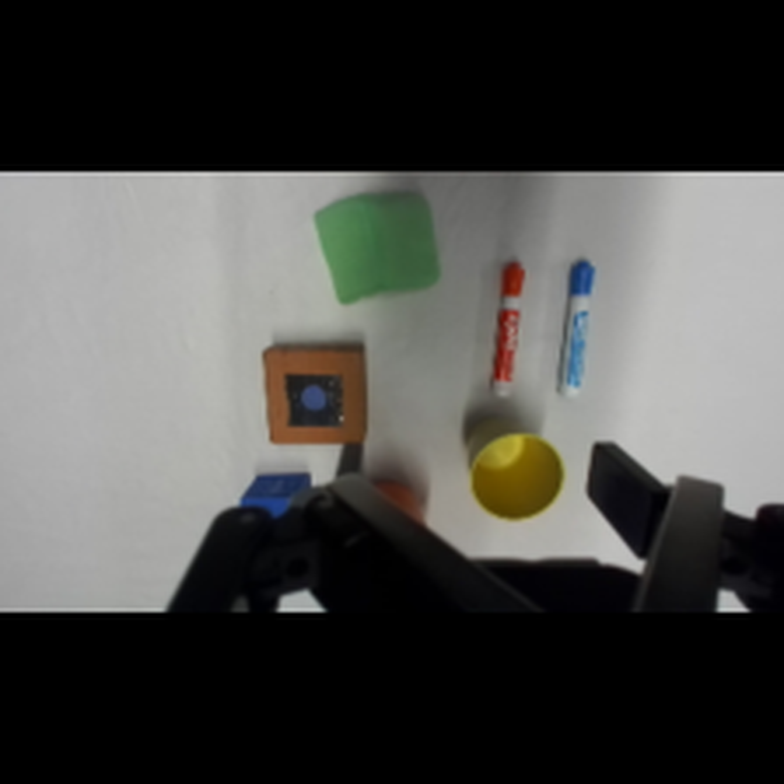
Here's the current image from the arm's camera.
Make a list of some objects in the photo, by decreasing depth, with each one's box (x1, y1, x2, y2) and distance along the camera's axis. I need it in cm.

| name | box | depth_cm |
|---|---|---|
| yellow cup | [469, 420, 567, 522] | 42.3 |
| blue block | [242, 472, 312, 518] | 41.0 |
| blue marker | [560, 259, 595, 399] | 39.2 |
| red marker | [494, 262, 525, 396] | 39.2 |
| brown square box | [262, 346, 368, 444] | 38.2 |
| green cloth | [315, 192, 441, 304] | 37.4 |

